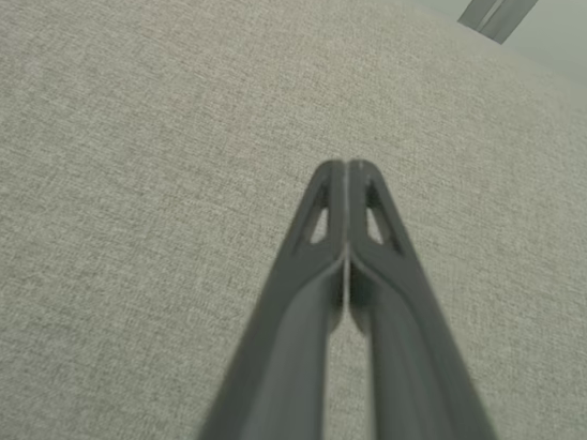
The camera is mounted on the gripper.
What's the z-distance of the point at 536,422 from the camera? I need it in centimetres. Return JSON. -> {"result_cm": 21.4}
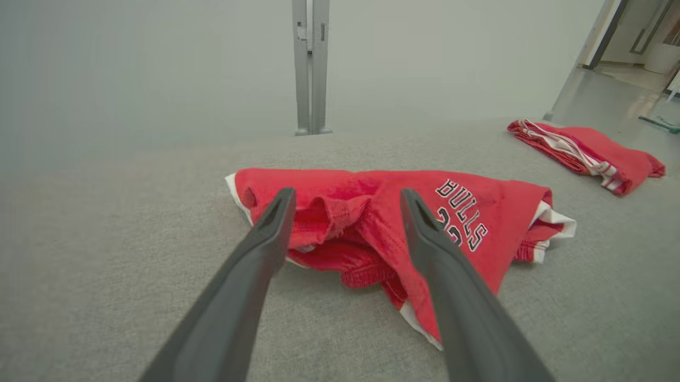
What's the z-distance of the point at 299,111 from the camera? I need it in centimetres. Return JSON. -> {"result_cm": 70.4}
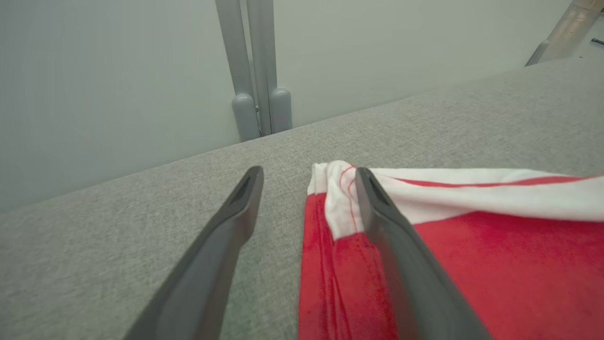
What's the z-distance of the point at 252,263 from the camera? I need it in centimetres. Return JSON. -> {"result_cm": 9.9}
